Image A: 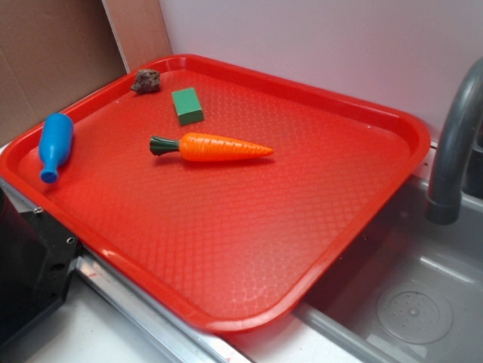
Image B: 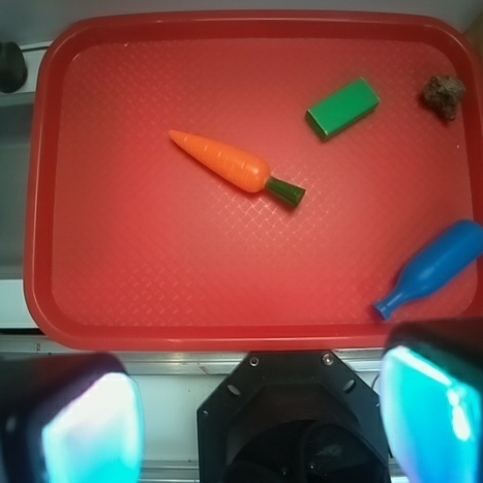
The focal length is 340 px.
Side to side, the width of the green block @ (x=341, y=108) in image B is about 0.031 m.
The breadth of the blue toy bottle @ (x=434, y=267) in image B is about 0.035 m.
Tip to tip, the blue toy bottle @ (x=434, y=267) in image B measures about 0.109 m.
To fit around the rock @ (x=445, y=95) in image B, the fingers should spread 0.034 m.
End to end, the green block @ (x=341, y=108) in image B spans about 0.064 m.
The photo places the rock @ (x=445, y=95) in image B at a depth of 0.286 m.
